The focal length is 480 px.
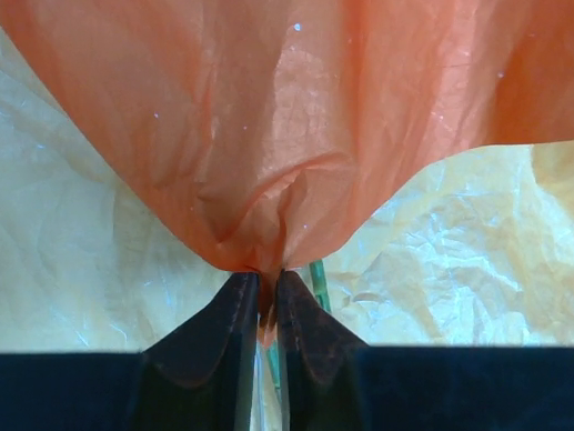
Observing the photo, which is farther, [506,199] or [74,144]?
[506,199]

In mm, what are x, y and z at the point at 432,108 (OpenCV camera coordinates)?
(50, -37, 165)

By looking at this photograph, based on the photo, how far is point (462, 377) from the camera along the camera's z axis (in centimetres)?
3.3

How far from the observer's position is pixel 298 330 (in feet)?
0.307

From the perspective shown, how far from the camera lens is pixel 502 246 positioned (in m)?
0.213

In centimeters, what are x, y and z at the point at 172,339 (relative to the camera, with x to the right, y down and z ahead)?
(-2.1, 2.3, 8.8)

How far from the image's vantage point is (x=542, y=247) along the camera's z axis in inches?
8.71

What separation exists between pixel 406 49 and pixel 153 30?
79 millimetres

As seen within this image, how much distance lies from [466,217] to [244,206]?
107 mm

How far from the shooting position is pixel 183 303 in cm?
15.8

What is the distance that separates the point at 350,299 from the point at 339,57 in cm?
9.5

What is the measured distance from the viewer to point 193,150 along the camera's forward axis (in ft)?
0.444

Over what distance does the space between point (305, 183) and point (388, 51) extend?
49 mm

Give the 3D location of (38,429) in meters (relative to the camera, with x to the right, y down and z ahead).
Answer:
(-0.016, 0.014, 0.030)

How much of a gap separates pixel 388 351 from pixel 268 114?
0.111 meters

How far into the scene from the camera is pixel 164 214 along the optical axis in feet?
0.454

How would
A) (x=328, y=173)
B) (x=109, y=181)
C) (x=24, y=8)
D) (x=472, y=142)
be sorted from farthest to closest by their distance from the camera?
(x=472, y=142) → (x=328, y=173) → (x=109, y=181) → (x=24, y=8)

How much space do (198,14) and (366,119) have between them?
0.201 feet

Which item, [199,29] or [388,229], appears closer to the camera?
[199,29]

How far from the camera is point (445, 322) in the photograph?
213mm

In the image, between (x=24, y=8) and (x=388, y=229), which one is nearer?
(x=24, y=8)

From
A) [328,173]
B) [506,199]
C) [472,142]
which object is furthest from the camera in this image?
[506,199]

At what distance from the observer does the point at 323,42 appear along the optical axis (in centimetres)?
13.6
